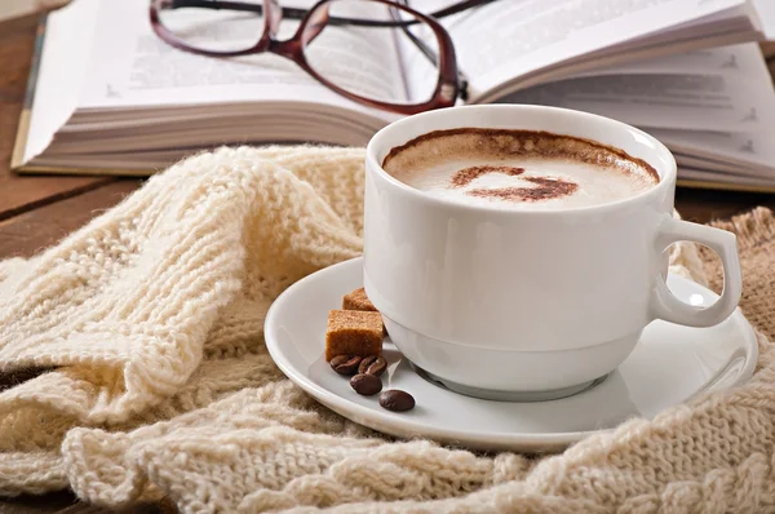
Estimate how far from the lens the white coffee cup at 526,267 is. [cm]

40.3

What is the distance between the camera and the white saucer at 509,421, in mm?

423

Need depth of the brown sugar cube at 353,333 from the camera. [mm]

450

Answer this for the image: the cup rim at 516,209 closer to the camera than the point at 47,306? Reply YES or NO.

YES

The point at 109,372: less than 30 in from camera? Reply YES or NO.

YES

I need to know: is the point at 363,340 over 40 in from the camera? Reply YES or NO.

NO

